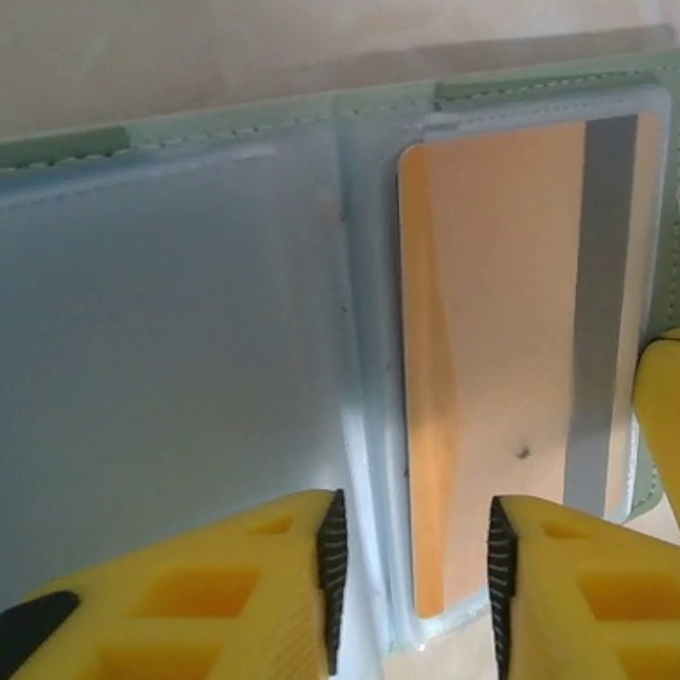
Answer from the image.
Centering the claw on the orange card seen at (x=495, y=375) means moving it 13 mm to the right and 6 mm up.
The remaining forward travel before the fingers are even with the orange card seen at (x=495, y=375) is 28 mm.
